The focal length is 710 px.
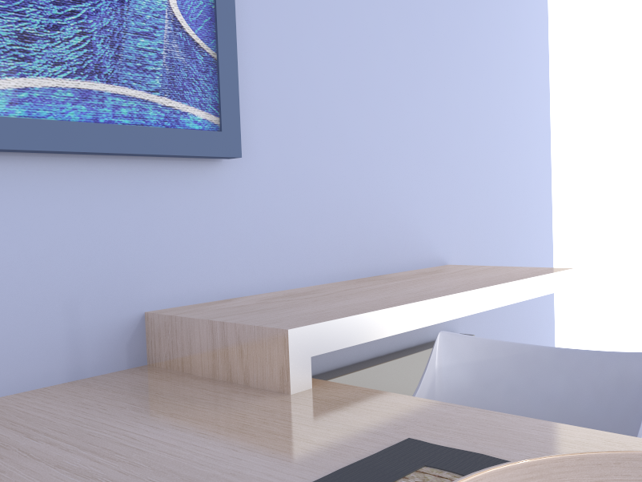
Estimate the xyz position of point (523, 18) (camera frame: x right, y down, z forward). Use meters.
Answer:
(0.85, -0.94, 3.01)

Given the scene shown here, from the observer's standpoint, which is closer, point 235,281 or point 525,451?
point 525,451

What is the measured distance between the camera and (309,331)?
1351 mm

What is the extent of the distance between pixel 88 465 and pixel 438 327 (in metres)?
1.72

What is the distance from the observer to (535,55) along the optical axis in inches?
122

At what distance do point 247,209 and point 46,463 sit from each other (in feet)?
3.18

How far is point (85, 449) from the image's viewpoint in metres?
1.04

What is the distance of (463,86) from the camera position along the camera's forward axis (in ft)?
8.70

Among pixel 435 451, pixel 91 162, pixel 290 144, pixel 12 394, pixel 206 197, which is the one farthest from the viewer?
pixel 290 144

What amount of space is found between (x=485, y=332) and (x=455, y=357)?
1345 mm

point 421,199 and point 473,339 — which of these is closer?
point 473,339

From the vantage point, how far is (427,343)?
8.02 feet

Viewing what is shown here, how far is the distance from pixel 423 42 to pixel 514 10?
716 mm

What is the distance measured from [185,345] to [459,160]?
147cm

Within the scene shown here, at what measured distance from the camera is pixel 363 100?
7.25 feet

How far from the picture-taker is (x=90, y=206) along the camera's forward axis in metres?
1.51

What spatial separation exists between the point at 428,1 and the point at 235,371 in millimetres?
1620

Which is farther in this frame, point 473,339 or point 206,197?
point 206,197

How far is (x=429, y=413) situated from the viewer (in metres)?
1.17

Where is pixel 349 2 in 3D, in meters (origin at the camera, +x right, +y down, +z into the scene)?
(0.09, -0.72, 2.16)

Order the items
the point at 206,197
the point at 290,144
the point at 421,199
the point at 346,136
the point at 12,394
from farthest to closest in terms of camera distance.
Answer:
1. the point at 421,199
2. the point at 346,136
3. the point at 290,144
4. the point at 206,197
5. the point at 12,394

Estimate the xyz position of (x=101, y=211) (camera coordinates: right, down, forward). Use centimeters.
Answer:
(-48, -6, 153)

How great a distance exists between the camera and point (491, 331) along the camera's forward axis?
2.82m
